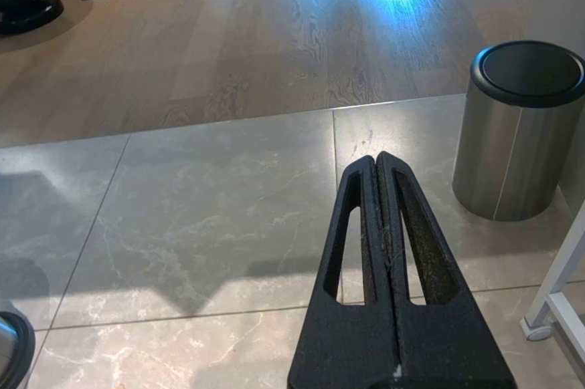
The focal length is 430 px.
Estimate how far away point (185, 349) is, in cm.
80.4
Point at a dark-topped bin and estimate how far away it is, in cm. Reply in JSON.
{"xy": [524, 128], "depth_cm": 74.8}
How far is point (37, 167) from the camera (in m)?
1.188
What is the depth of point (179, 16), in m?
1.698
